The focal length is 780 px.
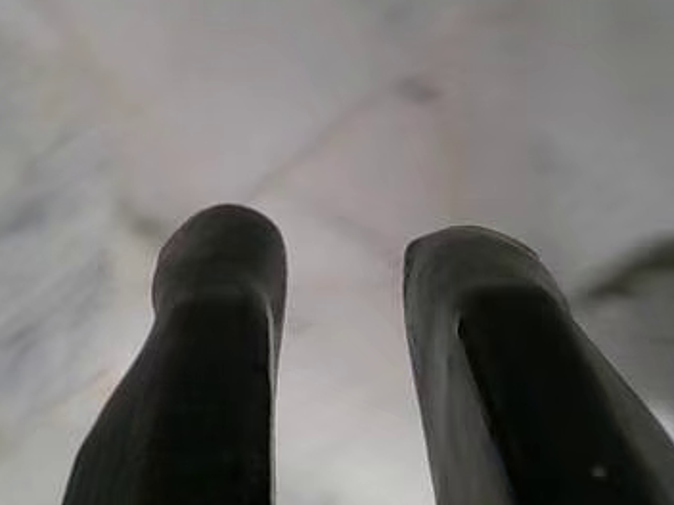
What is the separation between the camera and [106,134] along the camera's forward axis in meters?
0.645

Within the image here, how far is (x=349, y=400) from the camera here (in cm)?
66.2

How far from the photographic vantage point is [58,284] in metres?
0.668

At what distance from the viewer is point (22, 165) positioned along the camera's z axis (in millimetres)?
659

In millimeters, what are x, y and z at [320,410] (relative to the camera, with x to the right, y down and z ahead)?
(-14, 133, 665)

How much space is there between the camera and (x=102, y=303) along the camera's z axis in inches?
26.13

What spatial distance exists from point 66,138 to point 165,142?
0.089 m

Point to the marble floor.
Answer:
(52,6)

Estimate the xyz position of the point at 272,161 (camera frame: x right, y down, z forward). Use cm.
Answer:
(-5.3, -7.5, 63.8)

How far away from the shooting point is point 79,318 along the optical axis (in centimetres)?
66.9

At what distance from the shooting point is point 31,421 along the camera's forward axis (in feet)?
2.282

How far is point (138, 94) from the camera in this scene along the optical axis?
0.639 m

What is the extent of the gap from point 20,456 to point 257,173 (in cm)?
34.5
